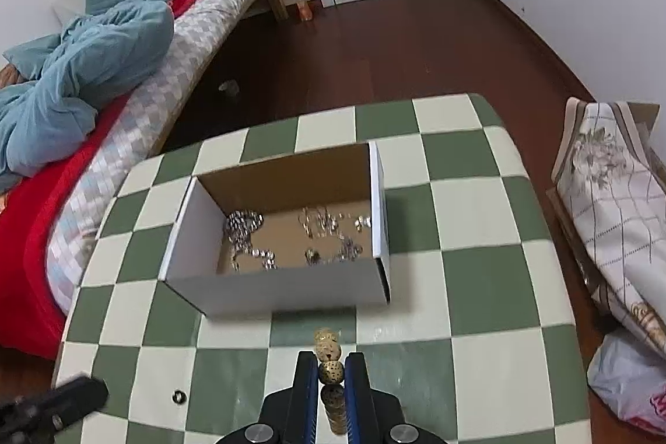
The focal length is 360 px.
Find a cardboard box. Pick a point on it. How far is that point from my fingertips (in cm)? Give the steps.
Where the fingertips would meet: pixel (332, 370), depth ≈ 12.9 cm
Cardboard box: pixel (343, 178), depth ≈ 33.5 cm
Ahead = object depth - fingertip depth = 33.5 - 12.9 = 20.6 cm
Right of the fingertips ≈ 1.2 cm
Down from the fingertips ≈ -12.4 cm
Straight-line distance = √(ahead² + right² + down²) = √(20.6² + 1.2² + (-12.4)²) = 24.1 cm
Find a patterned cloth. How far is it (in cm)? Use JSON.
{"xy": [473, 344], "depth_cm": 26.1}
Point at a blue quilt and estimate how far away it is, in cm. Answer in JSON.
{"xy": [81, 62], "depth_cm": 45.3}
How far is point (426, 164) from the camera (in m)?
0.362
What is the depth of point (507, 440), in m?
0.217
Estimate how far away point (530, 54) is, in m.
1.146
